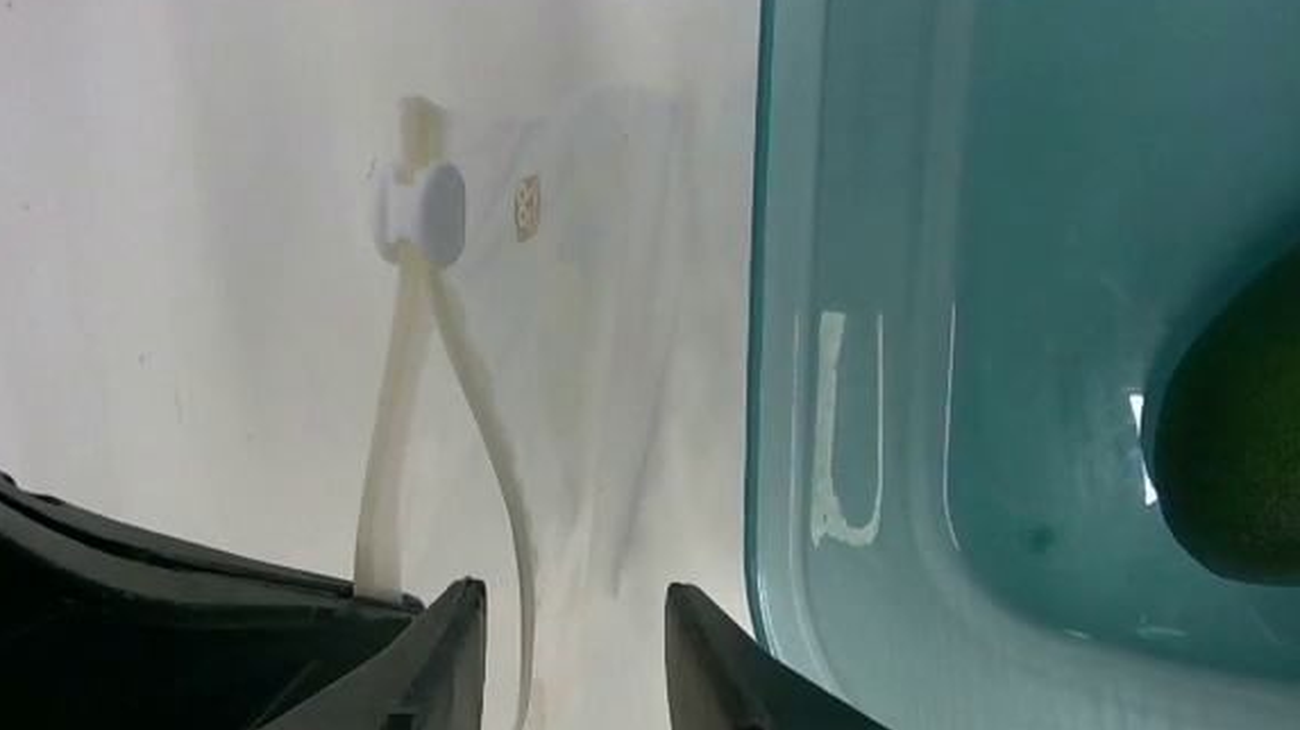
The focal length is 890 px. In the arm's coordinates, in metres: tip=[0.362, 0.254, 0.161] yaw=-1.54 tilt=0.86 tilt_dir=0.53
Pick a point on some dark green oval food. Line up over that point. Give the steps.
Dark green oval food: pixel (1226, 431)
Where the gripper would land: (811, 489)
Gap right in the image ≈ 0.100 m
Gap up in the image ≈ 0.024 m
Image right, in the arm's axes = (cos(yaw), sin(yaw)) = (cos(-1.54), sin(-1.54)) = (0.031, -1.000)
Image up, in the arm's axes = (-sin(yaw), cos(yaw)) = (1.000, 0.031)
Move = gap right × image right + gap up × image up = 0.100 × (0.031, -1.000) + 0.024 × (1.000, 0.031) = (0.027, -0.099) m
Goal = tip + move = (0.362, 0.254) + (0.027, -0.099) = (0.389, 0.155) m
Length of the move = √(0.027² + (-0.099)²) = 0.103 m
Lined up to begin with (within 0.02 m)? 0.103 ≥ 0.02, so no
